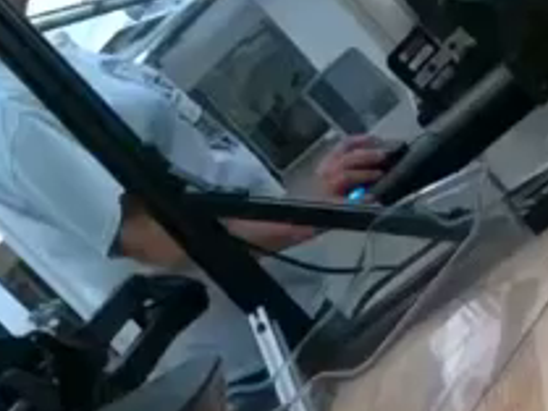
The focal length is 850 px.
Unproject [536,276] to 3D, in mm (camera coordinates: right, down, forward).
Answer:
(208, 56, 656)

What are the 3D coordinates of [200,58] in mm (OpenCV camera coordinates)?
(-397, -818, 4904)

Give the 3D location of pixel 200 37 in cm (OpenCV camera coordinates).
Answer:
(-39.6, -93.4, 490.1)

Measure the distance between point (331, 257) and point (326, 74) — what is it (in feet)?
13.644

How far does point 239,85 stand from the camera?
492.8 centimetres

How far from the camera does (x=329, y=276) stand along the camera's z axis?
916 millimetres

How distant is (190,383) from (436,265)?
720 mm

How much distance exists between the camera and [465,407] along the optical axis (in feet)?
1.903

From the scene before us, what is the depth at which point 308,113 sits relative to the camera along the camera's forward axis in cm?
497.3

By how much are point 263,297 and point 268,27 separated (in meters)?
4.248

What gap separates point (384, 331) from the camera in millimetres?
834

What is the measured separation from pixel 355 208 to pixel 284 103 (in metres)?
4.207

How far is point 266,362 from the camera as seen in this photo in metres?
0.807

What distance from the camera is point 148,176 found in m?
0.820

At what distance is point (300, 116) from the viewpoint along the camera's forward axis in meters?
4.968

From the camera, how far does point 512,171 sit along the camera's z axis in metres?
0.905
